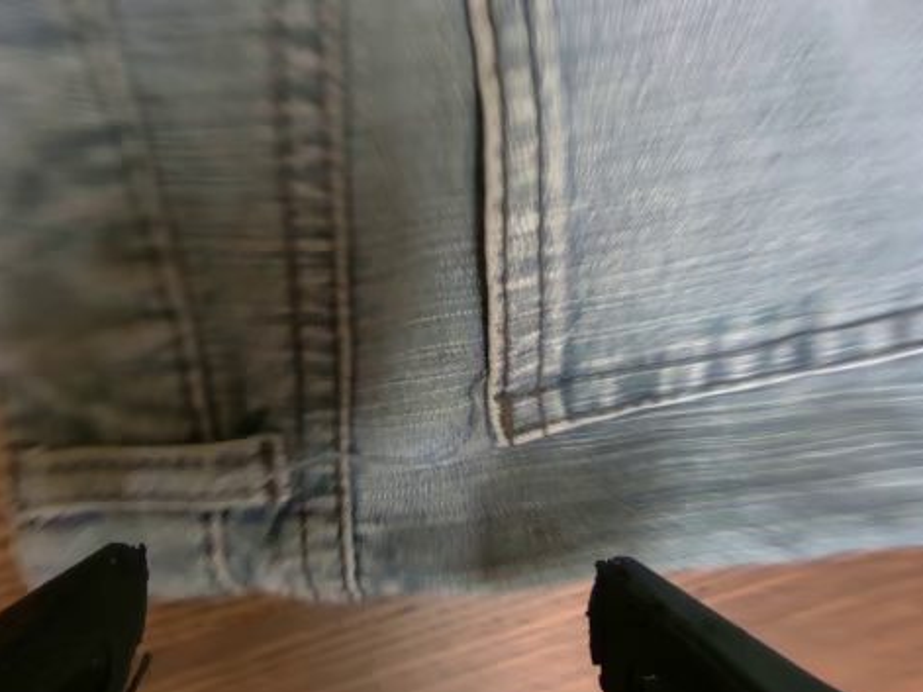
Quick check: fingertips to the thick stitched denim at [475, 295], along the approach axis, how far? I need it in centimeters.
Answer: 3.4cm
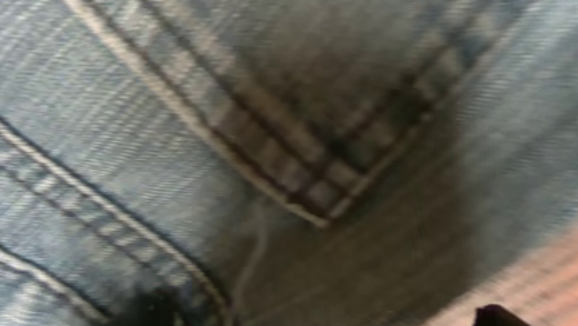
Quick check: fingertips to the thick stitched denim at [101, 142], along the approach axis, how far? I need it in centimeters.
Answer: 1.9cm
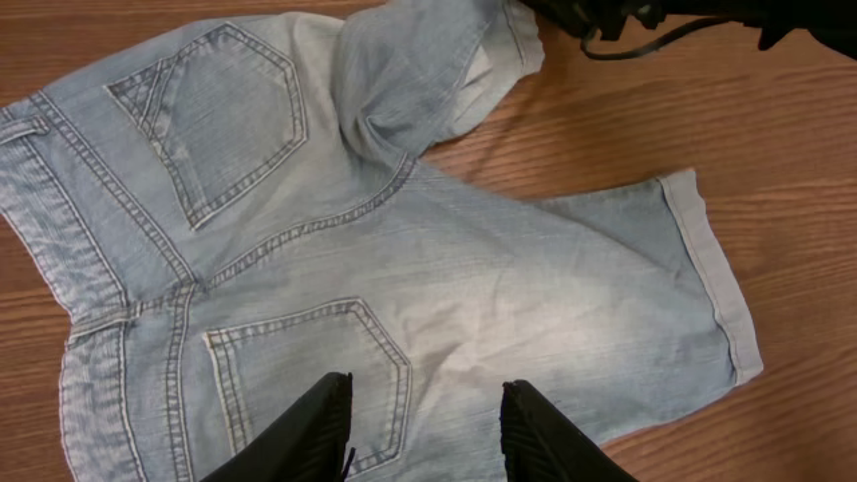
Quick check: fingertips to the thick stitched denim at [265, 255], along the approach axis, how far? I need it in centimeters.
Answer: 22.7cm
